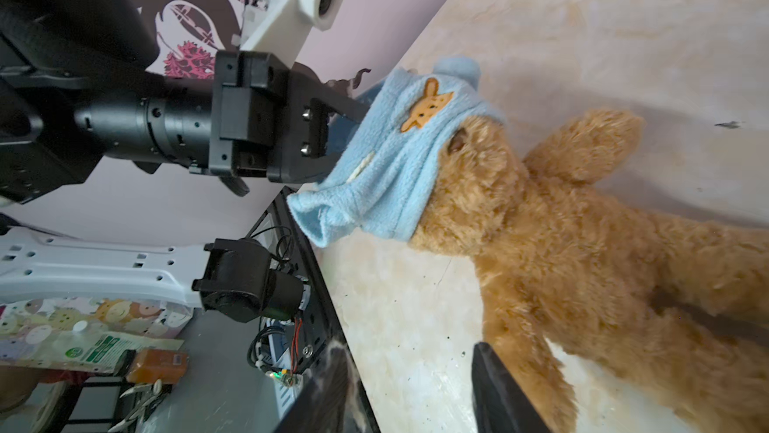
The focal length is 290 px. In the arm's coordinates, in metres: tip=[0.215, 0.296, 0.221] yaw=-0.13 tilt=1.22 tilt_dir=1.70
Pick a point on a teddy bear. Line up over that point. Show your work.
Teddy bear: at (575, 258)
Spot straight below the gripper: (560, 406)
Error right in the picture: about 0.052 m
Error up in the picture: about 0.059 m
Picture right, in the arm's axes = (cos(yaw), sin(yaw)) = (cos(-0.13), sin(-0.13)) = (0.992, -0.130)
Picture up, in the arm's axes = (-sin(yaw), cos(yaw)) = (0.130, 0.992)
Move = error right * picture right + error up * picture up = 0.052 * (0.992, -0.130) + 0.059 * (0.130, 0.992) = (0.059, 0.052) m
New position = tip + move = (0.215, 0.296) + (0.059, 0.052) = (0.274, 0.348) m
Length of the move = sqrt(0.059^2 + 0.052^2) = 0.079 m
Already lined up (within 0.02 m)? 0.079 >= 0.02, so no
